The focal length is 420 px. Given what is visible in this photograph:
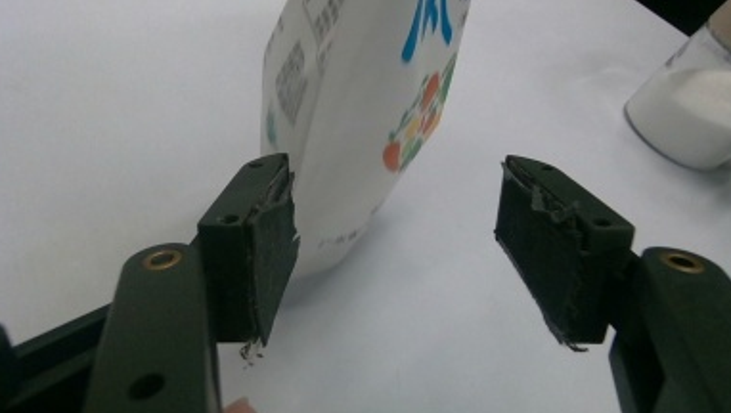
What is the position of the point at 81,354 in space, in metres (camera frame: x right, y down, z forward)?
(-0.045, 0.024, 0.066)

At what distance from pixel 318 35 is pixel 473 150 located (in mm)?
169

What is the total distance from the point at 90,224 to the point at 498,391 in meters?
0.160

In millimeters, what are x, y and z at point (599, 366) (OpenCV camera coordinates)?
(100, 68, 176)

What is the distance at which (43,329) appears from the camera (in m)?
0.123

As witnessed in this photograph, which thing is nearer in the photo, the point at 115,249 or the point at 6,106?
the point at 115,249

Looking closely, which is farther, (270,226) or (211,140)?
(211,140)

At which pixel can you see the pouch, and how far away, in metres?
[366,102], 0.099 metres

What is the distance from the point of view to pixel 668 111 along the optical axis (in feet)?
0.944

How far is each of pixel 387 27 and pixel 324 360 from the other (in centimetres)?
10.7

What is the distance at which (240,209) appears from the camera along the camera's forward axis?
0.252ft

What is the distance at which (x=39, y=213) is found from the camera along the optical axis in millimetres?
144

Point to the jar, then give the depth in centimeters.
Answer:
(710, 90), 26.5 centimeters

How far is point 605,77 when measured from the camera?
0.356m

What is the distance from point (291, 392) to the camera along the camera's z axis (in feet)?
0.436

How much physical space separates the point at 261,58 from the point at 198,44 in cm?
3.4

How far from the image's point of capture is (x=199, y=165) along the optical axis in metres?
0.177

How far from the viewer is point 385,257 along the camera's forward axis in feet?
0.581

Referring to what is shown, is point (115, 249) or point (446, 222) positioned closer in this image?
point (115, 249)
